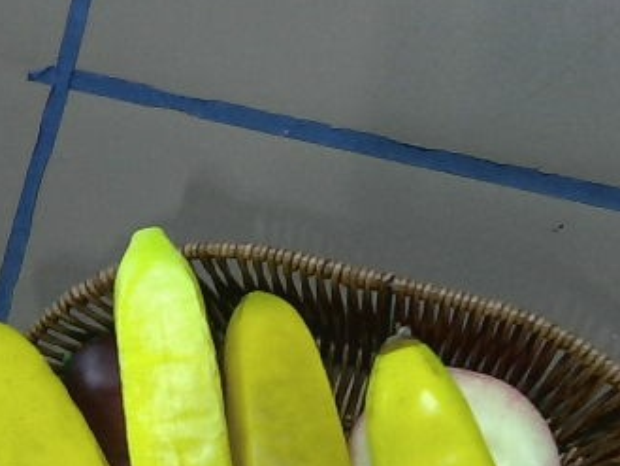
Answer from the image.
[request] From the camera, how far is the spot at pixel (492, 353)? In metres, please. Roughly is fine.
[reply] 0.34
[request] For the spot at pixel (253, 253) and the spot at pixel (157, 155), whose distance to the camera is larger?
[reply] spot at pixel (157, 155)
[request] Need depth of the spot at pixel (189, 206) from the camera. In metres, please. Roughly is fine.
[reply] 0.41
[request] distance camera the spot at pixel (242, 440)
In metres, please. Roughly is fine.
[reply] 0.31
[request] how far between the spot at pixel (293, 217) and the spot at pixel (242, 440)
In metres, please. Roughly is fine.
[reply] 0.12
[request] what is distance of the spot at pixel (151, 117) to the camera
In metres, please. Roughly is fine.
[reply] 0.42
